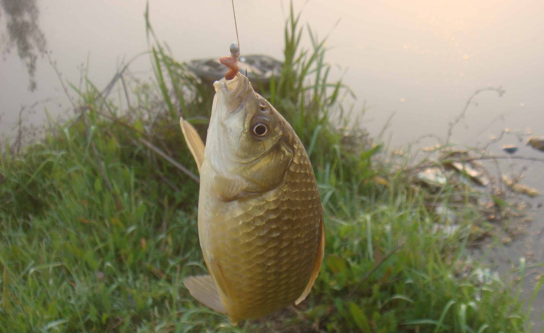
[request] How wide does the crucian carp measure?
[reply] The physical width of the crucian carp comes out to 59 mm.
